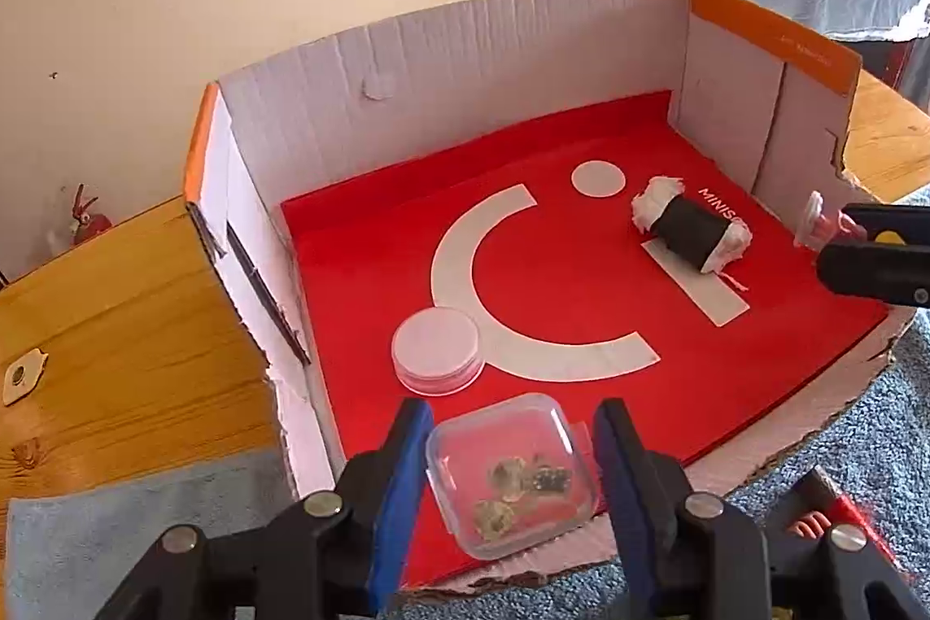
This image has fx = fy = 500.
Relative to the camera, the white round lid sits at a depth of 20.2 cm.
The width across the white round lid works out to 3.8 cm.
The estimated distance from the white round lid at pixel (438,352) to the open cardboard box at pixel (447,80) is 14.3 cm.
